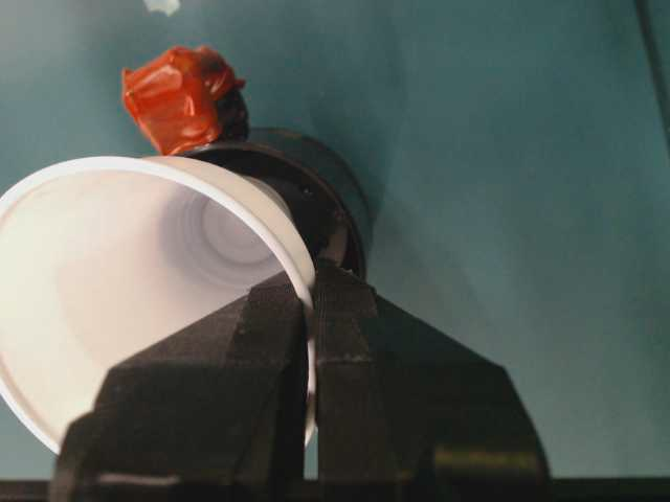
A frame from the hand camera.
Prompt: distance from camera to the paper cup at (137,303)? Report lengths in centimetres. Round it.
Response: roughly 16 cm

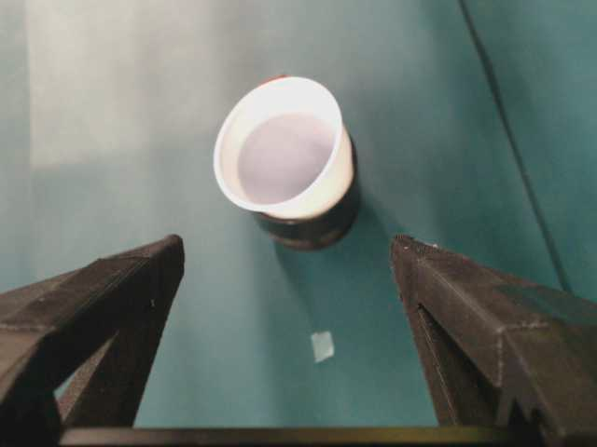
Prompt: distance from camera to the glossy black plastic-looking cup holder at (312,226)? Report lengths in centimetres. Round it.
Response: roughly 34 cm

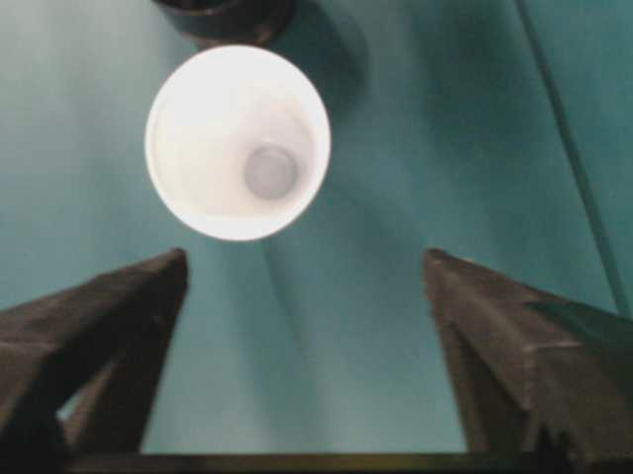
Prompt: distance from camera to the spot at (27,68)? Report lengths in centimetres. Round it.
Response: roughly 36 cm

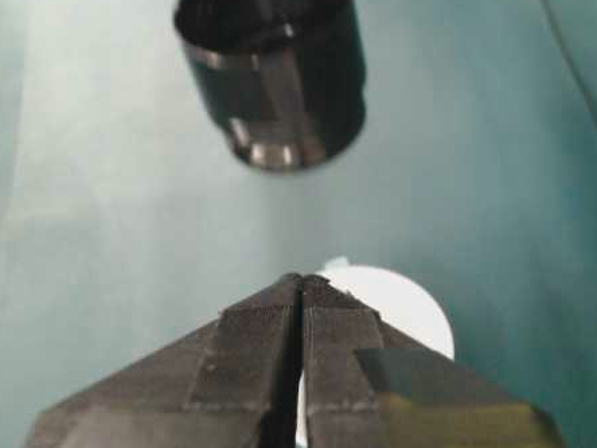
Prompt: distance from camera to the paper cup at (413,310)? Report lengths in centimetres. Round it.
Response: roughly 32 cm

